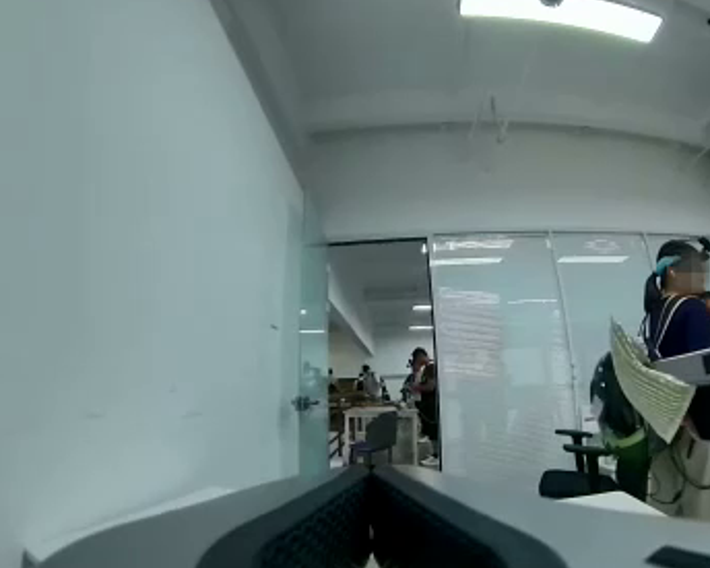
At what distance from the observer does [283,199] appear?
1960 millimetres

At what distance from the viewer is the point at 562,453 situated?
200.8 cm

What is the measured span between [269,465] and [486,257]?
7.664 feet

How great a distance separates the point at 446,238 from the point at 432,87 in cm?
137.4

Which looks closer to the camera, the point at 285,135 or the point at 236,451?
the point at 236,451

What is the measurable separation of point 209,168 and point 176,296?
53.8 cm

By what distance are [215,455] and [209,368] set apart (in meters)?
0.323

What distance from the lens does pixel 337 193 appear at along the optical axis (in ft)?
9.921

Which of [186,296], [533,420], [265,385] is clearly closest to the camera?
[186,296]

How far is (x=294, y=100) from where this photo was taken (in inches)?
102.02

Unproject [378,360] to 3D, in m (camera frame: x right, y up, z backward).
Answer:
(0.351, -1.131, -4.492)

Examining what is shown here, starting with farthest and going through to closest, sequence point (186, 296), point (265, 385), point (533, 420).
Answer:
point (533, 420)
point (265, 385)
point (186, 296)

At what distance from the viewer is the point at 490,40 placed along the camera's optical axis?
2.000 metres

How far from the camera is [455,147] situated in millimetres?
3011

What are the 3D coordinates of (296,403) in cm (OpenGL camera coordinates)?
(-31.5, -63.1, -155.5)

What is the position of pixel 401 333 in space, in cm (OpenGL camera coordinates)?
(69.4, -73.8, -456.0)

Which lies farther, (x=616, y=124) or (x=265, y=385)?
(x=616, y=124)

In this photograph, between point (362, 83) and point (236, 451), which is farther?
point (362, 83)

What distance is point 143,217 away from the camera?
2.567 feet

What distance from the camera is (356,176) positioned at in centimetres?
305.7

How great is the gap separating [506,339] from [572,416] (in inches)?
33.96

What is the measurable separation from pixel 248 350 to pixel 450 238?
2059mm

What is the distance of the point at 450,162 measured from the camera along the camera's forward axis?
9.727ft
